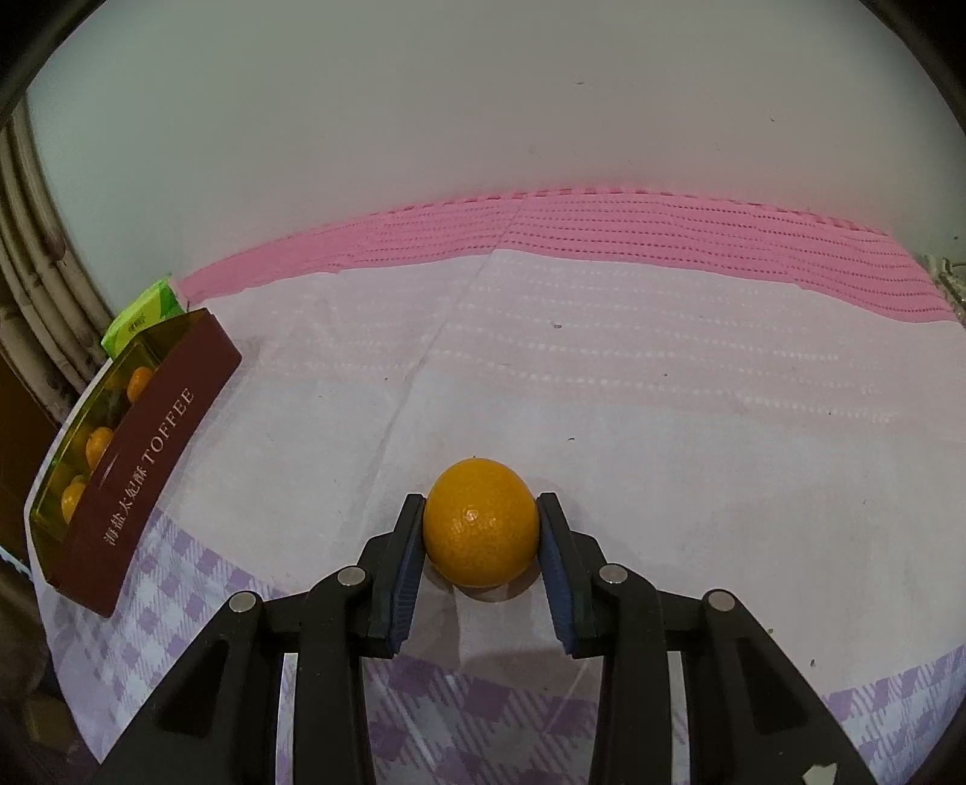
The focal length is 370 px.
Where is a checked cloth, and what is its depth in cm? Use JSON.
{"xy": [665, 393], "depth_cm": 15.0}
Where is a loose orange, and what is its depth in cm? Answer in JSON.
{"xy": [480, 544], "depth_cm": 9.5}
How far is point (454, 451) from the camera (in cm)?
14.9
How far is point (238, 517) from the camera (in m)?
0.149
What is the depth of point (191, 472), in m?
0.176
